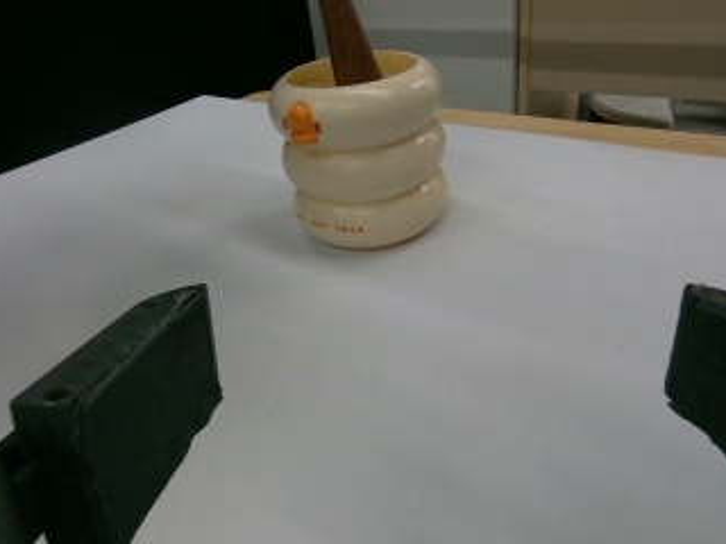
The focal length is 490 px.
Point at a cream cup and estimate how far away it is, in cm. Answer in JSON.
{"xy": [377, 223], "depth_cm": 29.3}
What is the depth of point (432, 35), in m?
1.516
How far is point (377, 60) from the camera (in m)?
0.312
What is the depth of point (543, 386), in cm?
21.0
